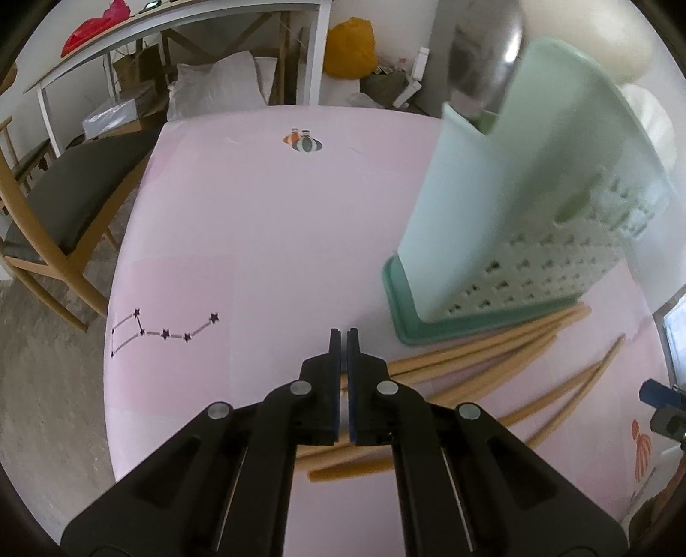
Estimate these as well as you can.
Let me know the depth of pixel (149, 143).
about 14.1 inches
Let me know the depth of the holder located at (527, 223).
about 2.6 inches
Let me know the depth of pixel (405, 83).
about 58.5 inches
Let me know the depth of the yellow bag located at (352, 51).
about 42.4 inches
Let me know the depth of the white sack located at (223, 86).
about 35.9 inches
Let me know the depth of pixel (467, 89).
about 2.5 inches
